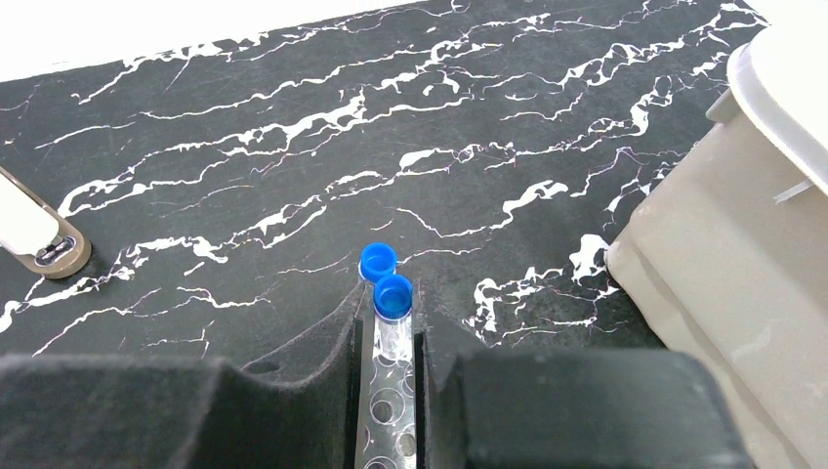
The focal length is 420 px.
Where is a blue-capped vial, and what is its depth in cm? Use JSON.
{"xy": [378, 258], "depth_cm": 14.7}
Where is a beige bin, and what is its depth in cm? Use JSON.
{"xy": [717, 256], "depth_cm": 17.9}
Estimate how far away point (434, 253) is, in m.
0.251
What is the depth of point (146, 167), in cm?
25.2
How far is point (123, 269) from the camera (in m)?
0.222
